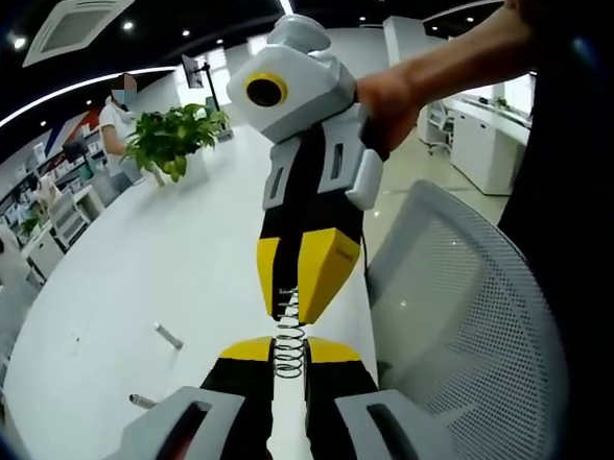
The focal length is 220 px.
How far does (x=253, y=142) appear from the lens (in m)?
1.077

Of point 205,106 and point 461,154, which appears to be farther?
point 461,154

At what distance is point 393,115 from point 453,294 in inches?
7.61

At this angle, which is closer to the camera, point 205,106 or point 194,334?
point 194,334

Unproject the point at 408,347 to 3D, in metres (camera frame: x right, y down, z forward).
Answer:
(0.133, 0.149, 0.232)

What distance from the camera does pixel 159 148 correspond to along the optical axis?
1.837 ft

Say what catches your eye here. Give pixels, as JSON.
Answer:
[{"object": "mesh chair", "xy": [466, 311]}, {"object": "spring", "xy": [290, 337]}]

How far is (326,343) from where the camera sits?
93 millimetres

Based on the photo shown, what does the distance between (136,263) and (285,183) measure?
0.500m

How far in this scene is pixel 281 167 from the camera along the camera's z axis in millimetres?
154

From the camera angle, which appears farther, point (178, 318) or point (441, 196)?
point (178, 318)

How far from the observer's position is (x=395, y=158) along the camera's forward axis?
8.769ft

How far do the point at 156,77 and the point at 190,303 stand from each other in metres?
6.867

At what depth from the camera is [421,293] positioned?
24.1 cm

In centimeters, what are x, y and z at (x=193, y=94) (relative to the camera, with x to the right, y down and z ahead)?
(-285.0, -355.9, 436.8)

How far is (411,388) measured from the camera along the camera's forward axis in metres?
0.198

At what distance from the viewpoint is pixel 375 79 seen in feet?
0.485

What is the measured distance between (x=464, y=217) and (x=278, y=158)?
0.186 metres
